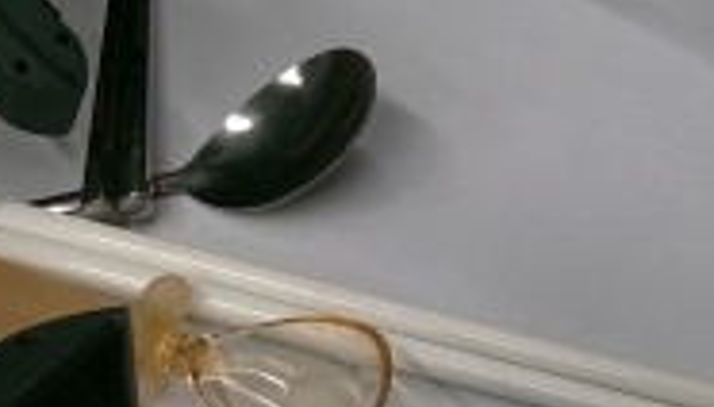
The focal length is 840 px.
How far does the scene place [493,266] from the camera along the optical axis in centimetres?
16.3

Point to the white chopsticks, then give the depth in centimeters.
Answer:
[447, 339], 14.9 centimeters

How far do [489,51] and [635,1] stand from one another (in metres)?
0.040

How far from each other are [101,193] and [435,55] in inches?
3.38

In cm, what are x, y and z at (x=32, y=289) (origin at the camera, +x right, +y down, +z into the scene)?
(-6.2, 1.7, 16.7)

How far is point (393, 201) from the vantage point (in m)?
0.181

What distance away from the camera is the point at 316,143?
18.1cm

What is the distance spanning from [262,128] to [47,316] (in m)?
0.059

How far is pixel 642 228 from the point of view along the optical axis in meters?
0.161

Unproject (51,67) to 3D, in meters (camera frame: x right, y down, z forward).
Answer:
(-0.065, -0.029, 0.192)

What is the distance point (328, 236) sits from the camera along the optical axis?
17.8cm

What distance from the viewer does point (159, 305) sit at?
161mm

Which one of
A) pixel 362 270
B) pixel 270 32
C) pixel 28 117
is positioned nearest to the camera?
pixel 362 270

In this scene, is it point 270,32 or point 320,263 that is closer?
point 320,263

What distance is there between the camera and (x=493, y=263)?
0.538ft

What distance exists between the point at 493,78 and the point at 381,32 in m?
0.036

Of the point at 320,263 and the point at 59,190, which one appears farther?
the point at 59,190

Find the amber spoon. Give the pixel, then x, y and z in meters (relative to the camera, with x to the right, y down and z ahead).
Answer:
[282, 385], at (-0.013, 0.033, 0.153)

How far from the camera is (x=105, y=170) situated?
0.201 meters
